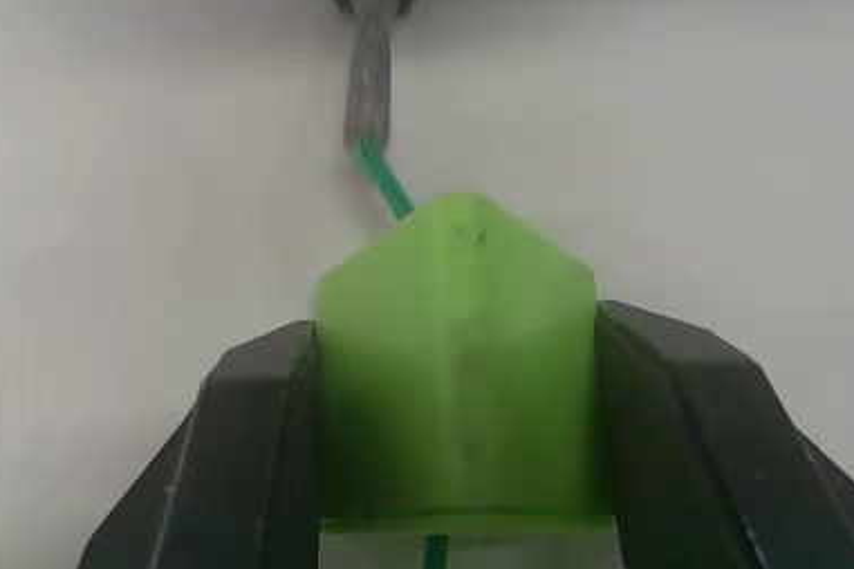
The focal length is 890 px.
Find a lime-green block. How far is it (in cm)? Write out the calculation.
Position in the image: (456, 361)
Endpoints: (451, 196), (468, 534)
Size in the image = √((468 − 451)² + (534 − 196)²) = 338 px
Real size ≈ 3.3 cm
Depth = focal length × real size ÷ size in the image = 890 × 3.3 ÷ 338 = 8.7 cm
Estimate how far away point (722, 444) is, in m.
0.066
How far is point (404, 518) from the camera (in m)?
0.082
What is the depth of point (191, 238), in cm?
11.1
